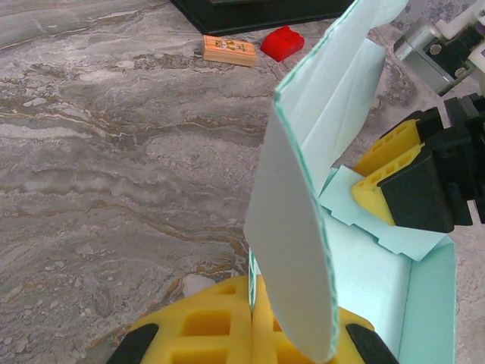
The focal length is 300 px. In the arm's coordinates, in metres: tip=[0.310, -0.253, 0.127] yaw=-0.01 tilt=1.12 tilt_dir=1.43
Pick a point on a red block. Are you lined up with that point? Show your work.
Red block: at (282, 42)
Going straight down, the gripper lands at: (204, 350)
Offset right in the image ≈ 0.063 m
Offset up in the image ≈ 0.340 m
Image right, in the arm's axes = (cos(yaw), sin(yaw)) = (cos(-0.01), sin(-0.01)) = (1.000, -0.010)
Image up, in the arm's axes = (-sin(yaw), cos(yaw)) = (0.010, 1.000)
Move = offset right × image right + offset up × image up = 0.063 × (1.000, -0.010) + 0.340 × (0.010, 1.000) = (0.066, 0.339) m
Goal = tip + move = (0.310, -0.253) + (0.066, 0.339) = (0.376, 0.086) m
Distance to move = √(0.066² + 0.339²) = 0.345 m
Lined up (within 0.02 m)? 0.345 ≥ 0.02, so no
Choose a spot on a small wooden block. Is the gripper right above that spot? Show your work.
Small wooden block: at (220, 49)
Going straight down, the gripper lands at: (204, 350)
Offset right in the image ≈ -0.013 m, ignoring height (the point only appears right of the landing spot because of the viewpoint)
Offset up in the image ≈ 0.296 m
Image right, in the arm's axes = (cos(yaw), sin(yaw)) = (cos(-0.01), sin(-0.01)) = (1.000, -0.010)
Image up, in the arm's axes = (-sin(yaw), cos(yaw)) = (0.010, 1.000)
Move = offset right × image right + offset up × image up = -0.013 × (1.000, -0.010) + 0.296 × (0.010, 1.000) = (-0.010, 0.296) m
Goal = tip + move = (0.310, -0.253) + (-0.010, 0.296) = (0.300, 0.043) m
Distance to move = √((-0.010)² + 0.296²) = 0.296 m
Lined up (within 0.02 m)? 0.296 ≥ 0.02, so no
